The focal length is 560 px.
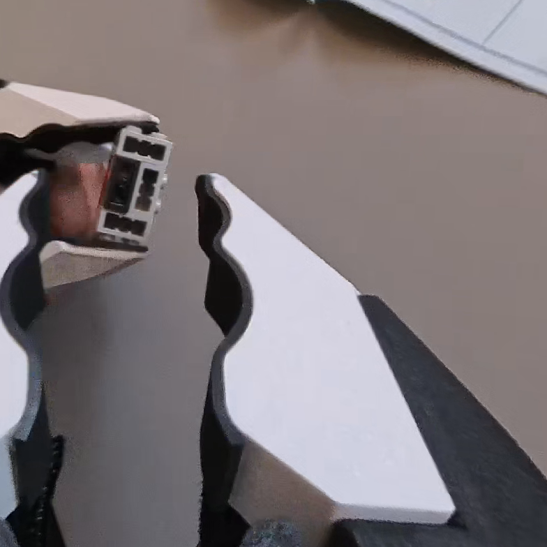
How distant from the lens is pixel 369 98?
0.926 ft

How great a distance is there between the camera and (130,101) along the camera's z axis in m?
0.354

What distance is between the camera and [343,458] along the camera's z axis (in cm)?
7.6

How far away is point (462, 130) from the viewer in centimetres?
26.0

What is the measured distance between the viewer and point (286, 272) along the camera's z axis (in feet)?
0.341

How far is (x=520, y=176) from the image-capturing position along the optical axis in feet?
0.806

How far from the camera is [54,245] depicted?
0.549 ft

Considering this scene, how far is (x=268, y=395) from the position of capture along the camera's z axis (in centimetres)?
8.1
